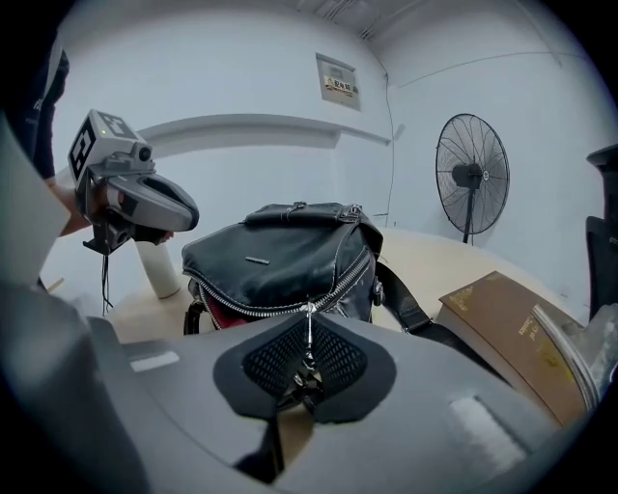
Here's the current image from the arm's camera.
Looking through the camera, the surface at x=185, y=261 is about 0.148 m away.
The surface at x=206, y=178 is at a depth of 0.784 m.
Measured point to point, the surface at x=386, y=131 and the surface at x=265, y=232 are 1.628 m apart.
